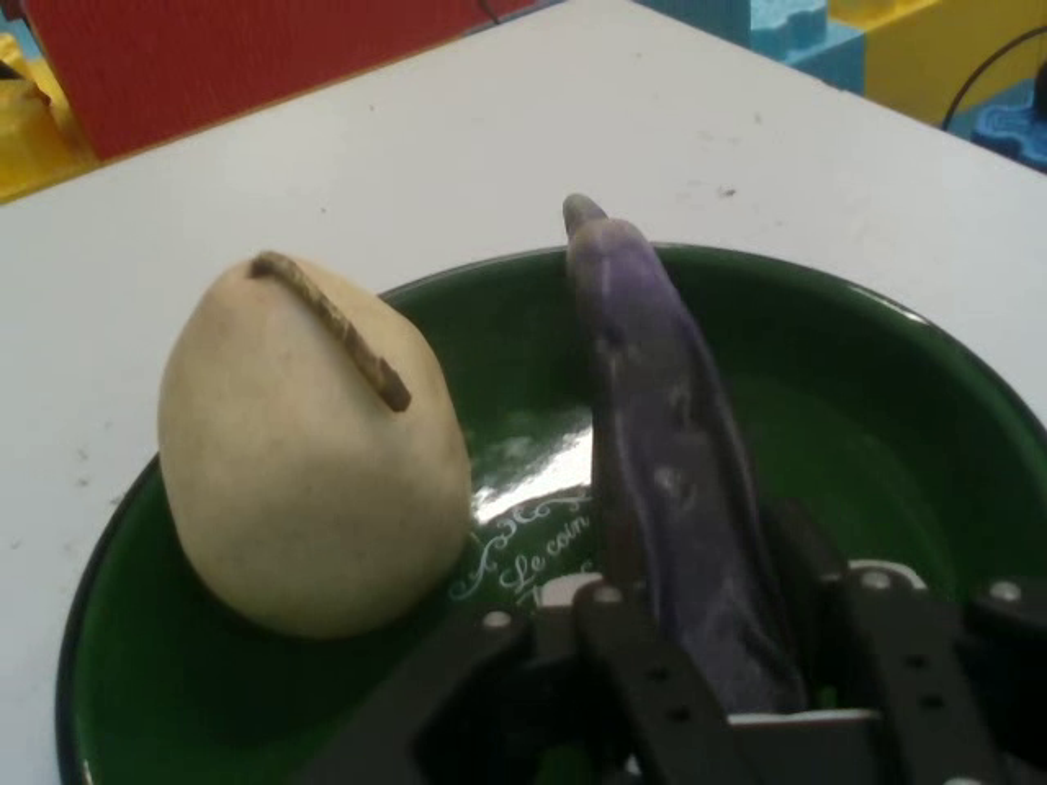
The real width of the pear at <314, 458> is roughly 64 mm.
